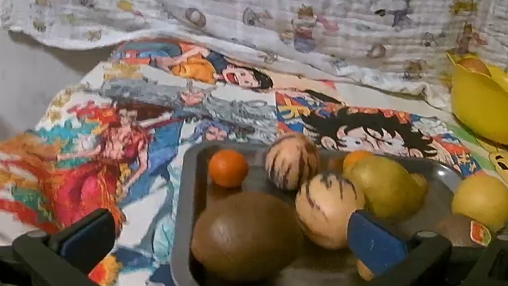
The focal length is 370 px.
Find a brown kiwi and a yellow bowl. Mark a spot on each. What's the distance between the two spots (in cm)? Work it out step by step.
Brown kiwi: at (246, 238), depth ≈ 19.7 cm
Yellow bowl: at (490, 102), depth ≈ 43.7 cm
Difference across the image ≈ 38.1 cm
Depth difference = 43.7 − 19.7 = 24.0 cm
Straight-line distance = √(difference across the image² + depth difference²) = √(38.1² + 24.0²) = 45.0 cm
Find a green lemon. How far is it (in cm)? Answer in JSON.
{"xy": [386, 186], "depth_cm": 26.4}
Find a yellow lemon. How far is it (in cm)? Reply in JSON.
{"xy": [482, 201], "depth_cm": 25.8}
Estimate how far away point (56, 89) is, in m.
0.704
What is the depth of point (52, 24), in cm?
61.4
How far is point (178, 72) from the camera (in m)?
0.538
